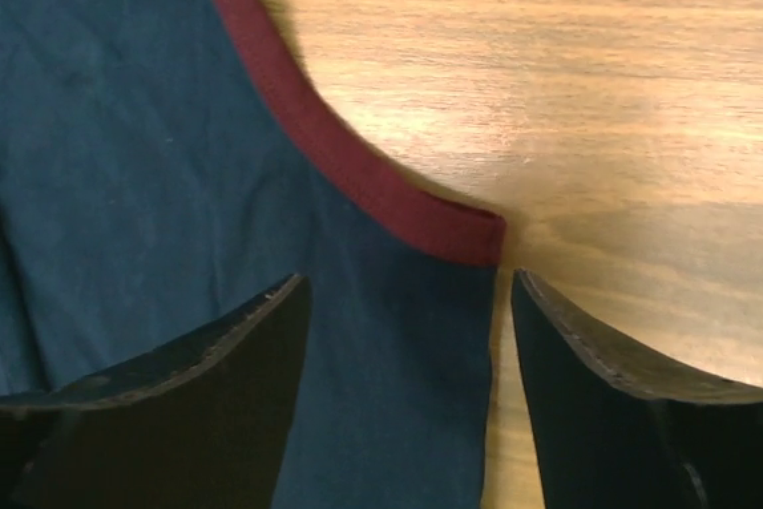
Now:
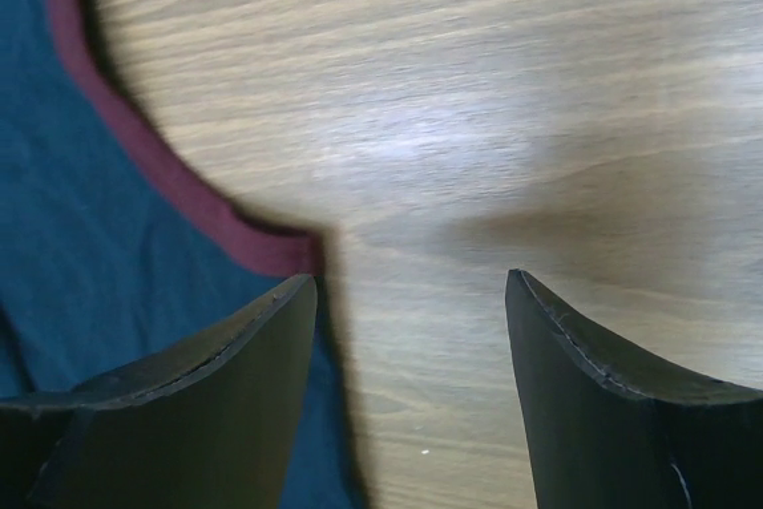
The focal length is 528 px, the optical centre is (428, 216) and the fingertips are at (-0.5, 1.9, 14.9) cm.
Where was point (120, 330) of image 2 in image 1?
[184, 294]
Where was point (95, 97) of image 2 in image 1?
[222, 6]
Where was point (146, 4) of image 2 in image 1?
out of view
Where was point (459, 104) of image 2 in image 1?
[730, 96]
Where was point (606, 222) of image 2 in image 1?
out of view
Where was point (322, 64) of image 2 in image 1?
[555, 19]
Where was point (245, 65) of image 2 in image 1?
[444, 2]
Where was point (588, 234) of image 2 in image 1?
out of view
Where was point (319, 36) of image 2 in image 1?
out of view
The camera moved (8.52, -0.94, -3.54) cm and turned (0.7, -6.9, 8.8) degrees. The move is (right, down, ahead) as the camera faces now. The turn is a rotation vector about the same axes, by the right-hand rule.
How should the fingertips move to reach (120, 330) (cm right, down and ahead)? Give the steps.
Same point in image 1: (184, 294)
Lens distortion: small
Corrected for the turn = (184, 294) rotated by (-0.7, 6.9, -8.8) degrees = (271, 327)
Disparity in x = 271 - 120 = 151 px
Pixels from centre = 271 - 428 = -157 px
Depth = (focal length * move right - pixels from centre * move ahead) / disparity = (528 * 8.52 - (-157) * (-3.54)) / 151 = (4498.56 - 555.78) / 151 = 3942.78 / 151 = 26.1 cm
Right of the camera ~ -15.4 cm
Down from the camera ~ 5.7 cm
From the fingertips = (right, down, depth) - fingertips = (-15.4, 5.7, 26.1) - (-0.5, 1.9, 14.9) = (-14.9, 3.8, 11.2) cm
Between the fingers? no
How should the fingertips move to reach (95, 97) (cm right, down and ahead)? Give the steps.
Same point in image 1: (222, 6)
Lens distortion: small
Corrected for the turn = (222, 6) rotated by (-0.7, 6.9, -8.8) degrees = (265, 50)
Disparity in x = 265 - 95 = 170 px
Pixels from centre = 265 - 428 = -163 px
Depth = (focal length * move right - pixels from centre * move ahead) / disparity = (528 * 8.52 - (-163) * (-3.54)) / 170 = (4498.56 - 577.02) / 170 = 3921.54 / 170 = 23.1 cm
Right of the camera ~ -14.8 cm
Down from the camera ~ -5.3 cm
From the fingertips = (right, down, depth) - fingertips = (-14.8, -5.3, 23.1) - (-0.5, 1.9, 14.9) = (-14.3, -7.2, 8.2) cm
Between the fingers? no
